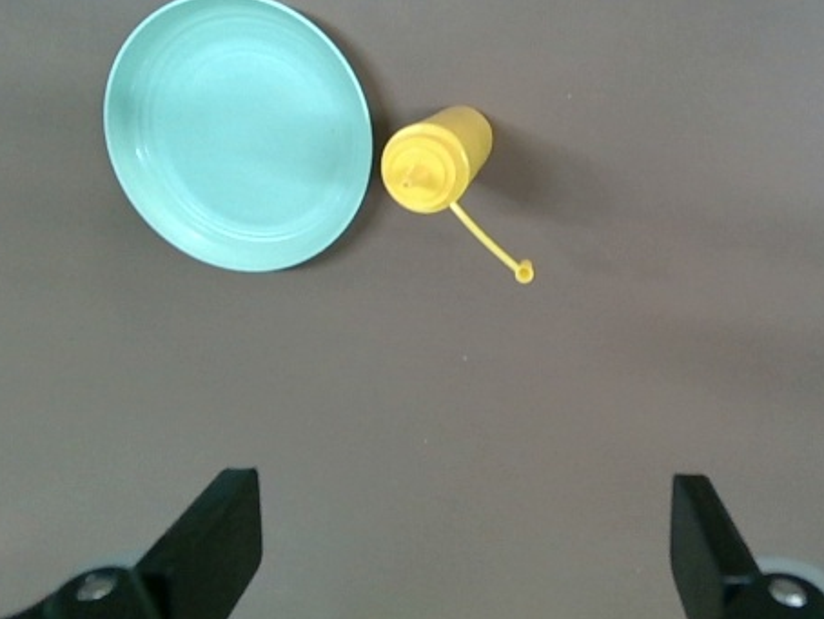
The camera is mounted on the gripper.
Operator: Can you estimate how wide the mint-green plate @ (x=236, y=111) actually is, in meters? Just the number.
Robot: 0.199
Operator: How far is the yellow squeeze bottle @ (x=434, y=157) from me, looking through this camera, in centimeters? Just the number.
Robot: 36.3
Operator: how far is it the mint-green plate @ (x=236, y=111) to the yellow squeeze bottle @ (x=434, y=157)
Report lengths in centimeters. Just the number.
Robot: 22.7
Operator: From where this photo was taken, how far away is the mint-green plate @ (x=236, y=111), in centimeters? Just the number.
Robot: 51.3
